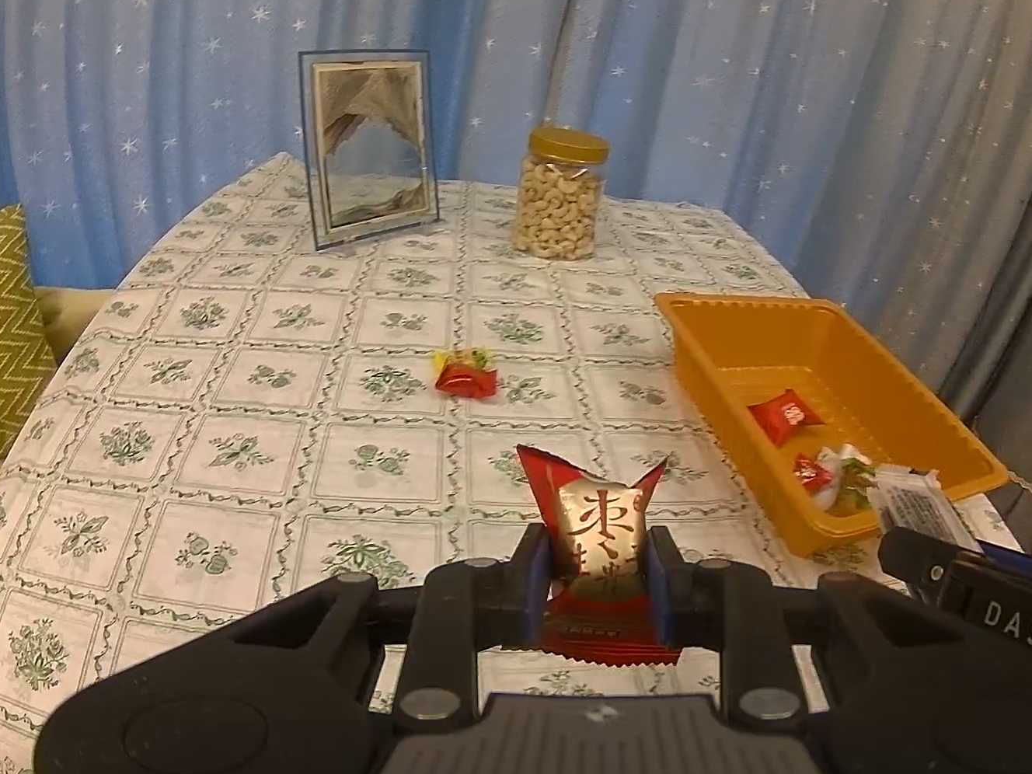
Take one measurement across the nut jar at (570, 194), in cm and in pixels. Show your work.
Actual span ≈ 9.2 cm
Opposite edges: (519, 187), (599, 199)
Span in pixels = sqrt((599 - 519)^2 + (199 - 187)^2) = 81 px
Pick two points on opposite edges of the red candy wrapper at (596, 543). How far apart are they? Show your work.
Actual span ≈ 4.9 cm
Opposite edges: (592, 475), (604, 663)
Span in pixels = sqrt((604 - 592)^2 + (663 - 475)^2) = 188 px
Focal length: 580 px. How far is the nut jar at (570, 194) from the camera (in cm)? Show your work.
Depth = focal length * actual span / span in pixels = 580 * 9.2 / 81 = 65.9 cm
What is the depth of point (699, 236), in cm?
81.6
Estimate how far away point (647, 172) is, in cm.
94.5
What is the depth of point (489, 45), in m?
0.73
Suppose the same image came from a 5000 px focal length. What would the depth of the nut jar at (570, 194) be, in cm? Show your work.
Depth = focal length * actual span / span in pixels = 5000 * 9.2 / 81 = 567.9 cm
